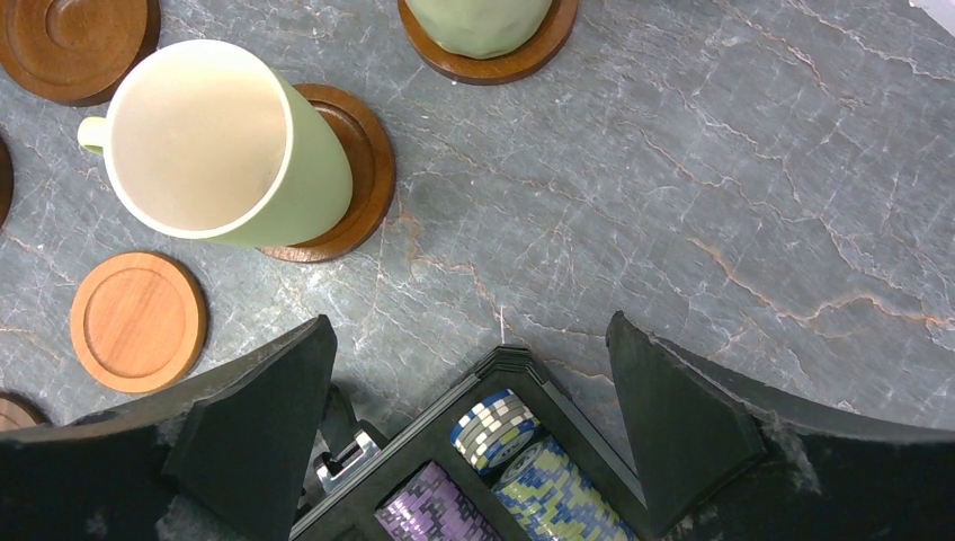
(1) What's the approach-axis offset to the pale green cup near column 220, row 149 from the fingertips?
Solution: about 4.9 in
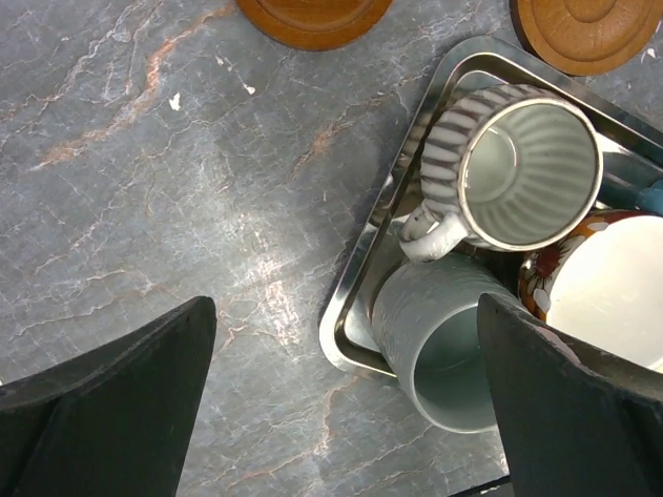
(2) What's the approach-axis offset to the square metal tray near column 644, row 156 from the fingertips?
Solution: about 7.4 in
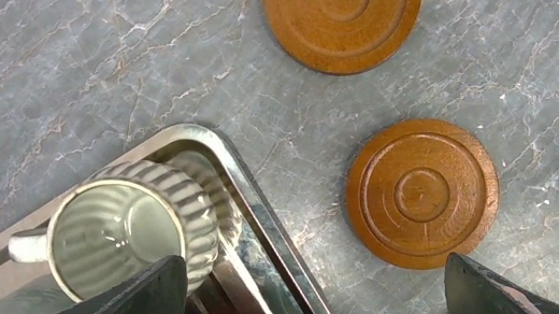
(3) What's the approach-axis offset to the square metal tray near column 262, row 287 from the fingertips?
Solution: about 3.9 in
